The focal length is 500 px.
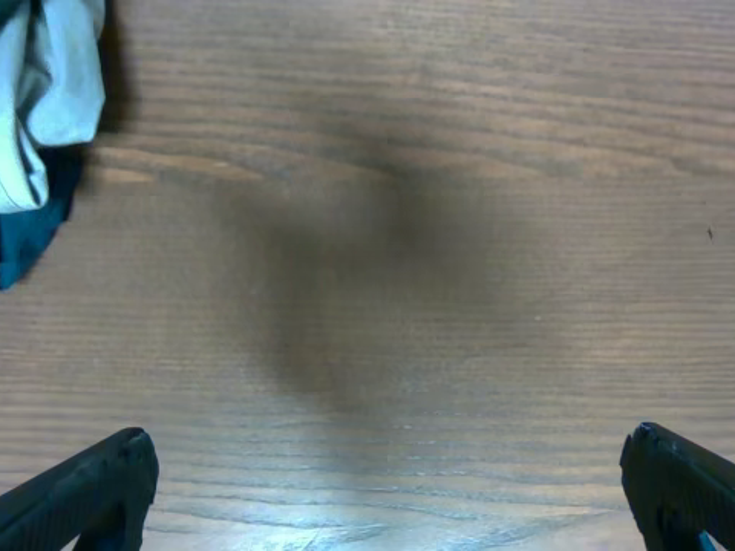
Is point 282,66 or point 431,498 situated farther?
point 282,66

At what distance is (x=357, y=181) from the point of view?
0.921 ft

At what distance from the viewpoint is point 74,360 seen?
0.255 metres

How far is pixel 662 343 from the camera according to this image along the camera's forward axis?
25.7 centimetres

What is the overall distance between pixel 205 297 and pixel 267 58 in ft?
0.487

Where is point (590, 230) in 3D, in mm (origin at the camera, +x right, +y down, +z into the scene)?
(126, -25, 274)

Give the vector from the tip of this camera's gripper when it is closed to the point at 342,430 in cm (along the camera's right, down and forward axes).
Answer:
(-1.6, 4.3, 15.1)

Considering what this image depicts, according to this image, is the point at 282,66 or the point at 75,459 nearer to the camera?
the point at 75,459

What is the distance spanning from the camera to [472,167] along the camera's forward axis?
283 mm

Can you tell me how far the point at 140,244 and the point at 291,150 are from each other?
0.096m

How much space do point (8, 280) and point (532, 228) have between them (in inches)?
10.72

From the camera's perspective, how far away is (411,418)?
24.8 centimetres

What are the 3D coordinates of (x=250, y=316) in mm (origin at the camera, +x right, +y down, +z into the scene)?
(-60, 21, 261)

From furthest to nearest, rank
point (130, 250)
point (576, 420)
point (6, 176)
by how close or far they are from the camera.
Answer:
1. point (130, 250)
2. point (576, 420)
3. point (6, 176)

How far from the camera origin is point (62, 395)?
25.1 cm

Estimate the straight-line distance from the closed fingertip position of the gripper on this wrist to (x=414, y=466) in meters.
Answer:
0.160

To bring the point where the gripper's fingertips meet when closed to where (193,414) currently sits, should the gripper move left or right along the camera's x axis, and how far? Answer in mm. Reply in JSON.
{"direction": "left", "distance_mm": 89}

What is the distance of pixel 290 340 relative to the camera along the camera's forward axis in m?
0.258

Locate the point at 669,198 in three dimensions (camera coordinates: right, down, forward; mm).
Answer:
(176, -45, 279)

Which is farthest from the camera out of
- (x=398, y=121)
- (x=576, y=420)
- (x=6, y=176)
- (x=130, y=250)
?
(x=398, y=121)

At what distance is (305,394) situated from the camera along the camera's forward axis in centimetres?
25.1

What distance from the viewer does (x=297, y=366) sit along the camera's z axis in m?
0.255

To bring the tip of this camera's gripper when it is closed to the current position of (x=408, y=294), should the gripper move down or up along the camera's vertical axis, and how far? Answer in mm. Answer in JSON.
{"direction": "up", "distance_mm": 24}

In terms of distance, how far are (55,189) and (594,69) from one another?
0.316 metres

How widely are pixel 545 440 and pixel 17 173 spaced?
274mm

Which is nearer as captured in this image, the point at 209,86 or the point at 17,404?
the point at 17,404

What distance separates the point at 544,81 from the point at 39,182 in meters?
0.276
